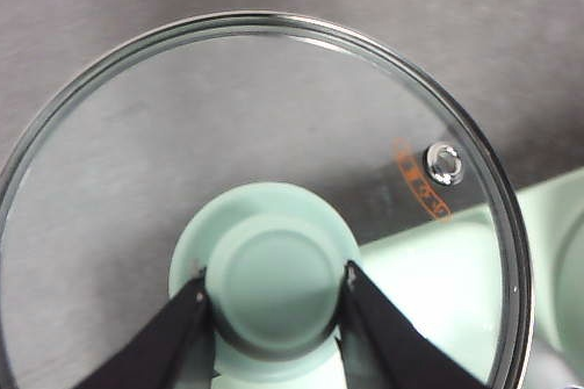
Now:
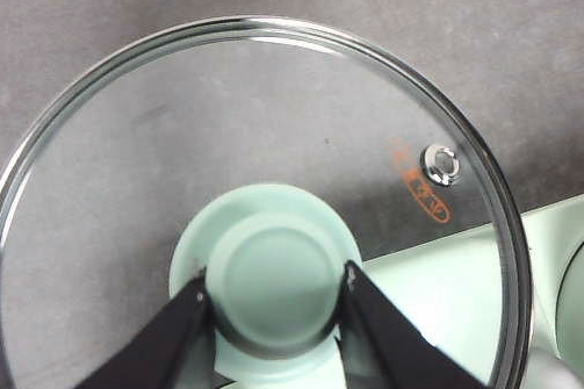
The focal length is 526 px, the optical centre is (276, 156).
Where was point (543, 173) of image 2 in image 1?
[540, 148]
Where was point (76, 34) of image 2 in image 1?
[58, 37]
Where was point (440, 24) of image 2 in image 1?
[425, 2]
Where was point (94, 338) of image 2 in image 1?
[90, 335]
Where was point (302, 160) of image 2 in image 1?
[288, 149]
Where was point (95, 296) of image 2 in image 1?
[89, 294]
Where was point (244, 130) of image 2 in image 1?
[229, 122]
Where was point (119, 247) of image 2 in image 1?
[110, 245]
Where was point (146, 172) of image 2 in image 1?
[134, 170]
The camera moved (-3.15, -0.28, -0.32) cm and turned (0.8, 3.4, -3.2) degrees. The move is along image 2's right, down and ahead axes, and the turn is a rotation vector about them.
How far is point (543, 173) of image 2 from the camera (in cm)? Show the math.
In image 1: (540, 148)
Lens distortion: small
Without the rotation = (540, 148) rotated by (-0.8, -3.4, 3.2) degrees = (502, 169)
Disparity in x = 502 - 543 = -41 px
Pixels from centre = 502 - 276 = 226 px
Depth = (focal length * move right - pixels from centre * move ahead) / disparity = (526 * (-3.15) - 226 * (-0.32)) / (-41) = (-1656.9 - (-72.32)) / (-41) = -1584.58 / (-41) = 38.6 cm
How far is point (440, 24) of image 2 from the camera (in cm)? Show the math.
In image 1: (425, 2)
Lens distortion: small
Without the rotation = (425, 2) rotated by (-0.8, -3.4, 3.2) degrees = (399, 20)
Disparity in x = 399 - 440 = -41 px
Pixels from centre = 399 - 276 = 123 px
Depth = (focal length * move right - pixels from centre * move ahead) / disparity = (526 * (-3.15) - 123 * (-0.32)) / (-41) = (-1656.9 - (-39.36)) / (-41) = -1617.54 / (-41) = 39.5 cm
